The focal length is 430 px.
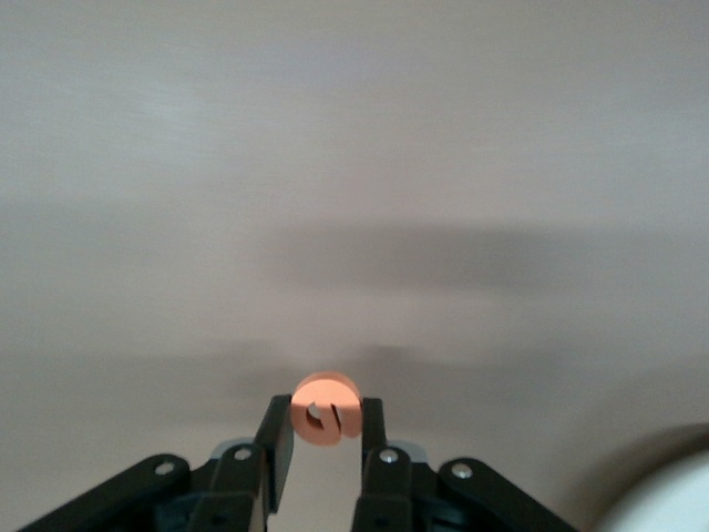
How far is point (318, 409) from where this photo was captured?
14.7cm

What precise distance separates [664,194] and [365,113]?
15.0 cm

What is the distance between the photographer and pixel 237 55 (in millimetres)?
189

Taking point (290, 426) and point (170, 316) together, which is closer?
point (290, 426)

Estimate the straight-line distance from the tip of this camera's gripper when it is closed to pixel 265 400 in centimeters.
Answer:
6.8

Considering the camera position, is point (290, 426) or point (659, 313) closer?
point (290, 426)

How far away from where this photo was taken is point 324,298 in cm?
21.1

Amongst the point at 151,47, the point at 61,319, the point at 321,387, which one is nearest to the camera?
the point at 321,387

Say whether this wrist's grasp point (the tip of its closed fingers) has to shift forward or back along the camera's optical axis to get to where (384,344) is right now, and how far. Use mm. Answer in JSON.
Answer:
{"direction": "forward", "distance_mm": 53}

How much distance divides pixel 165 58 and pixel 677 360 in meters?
0.292

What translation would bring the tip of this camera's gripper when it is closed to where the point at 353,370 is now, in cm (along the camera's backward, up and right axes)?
(-5.5, 0.7, 0.9)

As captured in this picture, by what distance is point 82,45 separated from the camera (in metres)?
0.187

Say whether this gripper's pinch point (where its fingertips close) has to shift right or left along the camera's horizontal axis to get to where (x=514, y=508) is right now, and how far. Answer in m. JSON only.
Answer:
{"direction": "right", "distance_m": 0.046}

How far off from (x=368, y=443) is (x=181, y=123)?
0.523ft

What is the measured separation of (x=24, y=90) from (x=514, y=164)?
0.737 feet

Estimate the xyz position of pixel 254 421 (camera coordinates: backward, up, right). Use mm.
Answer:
(-222, -80, -54)

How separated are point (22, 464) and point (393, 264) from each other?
8.65 inches

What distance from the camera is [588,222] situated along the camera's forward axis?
20.8 cm

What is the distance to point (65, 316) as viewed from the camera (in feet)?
0.684

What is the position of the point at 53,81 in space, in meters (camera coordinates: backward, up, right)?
(-0.189, 0.083, -0.135)

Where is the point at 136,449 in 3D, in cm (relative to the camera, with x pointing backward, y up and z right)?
(-22.3, -9.5, -11.6)

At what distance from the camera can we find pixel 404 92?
194 millimetres

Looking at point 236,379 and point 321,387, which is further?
point 236,379

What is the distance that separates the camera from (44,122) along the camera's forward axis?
192 mm

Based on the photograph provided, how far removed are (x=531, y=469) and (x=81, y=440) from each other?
23.9 centimetres

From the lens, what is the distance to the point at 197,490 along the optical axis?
110 millimetres

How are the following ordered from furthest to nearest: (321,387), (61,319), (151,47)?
1. (61,319)
2. (151,47)
3. (321,387)
